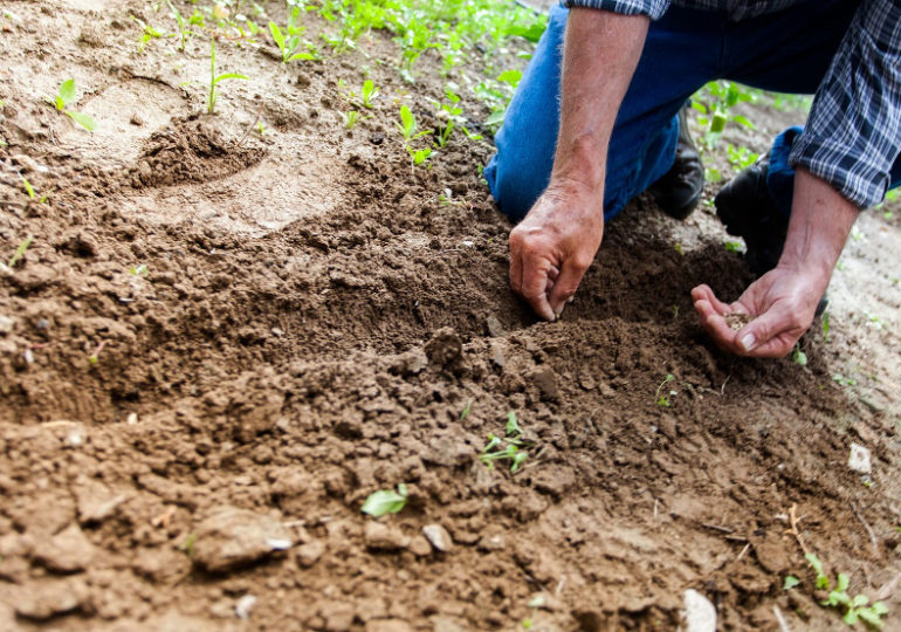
Input: The rock in soil at (x=236, y=538): how long?
A) 3.0 inches B) 1.6 inches C) 5.5 inches
Output: A
